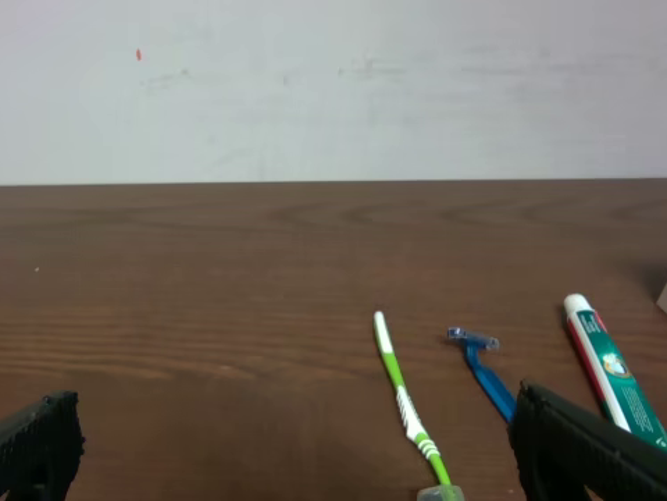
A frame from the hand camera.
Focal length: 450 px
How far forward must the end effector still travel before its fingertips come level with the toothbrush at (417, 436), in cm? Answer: 12 cm
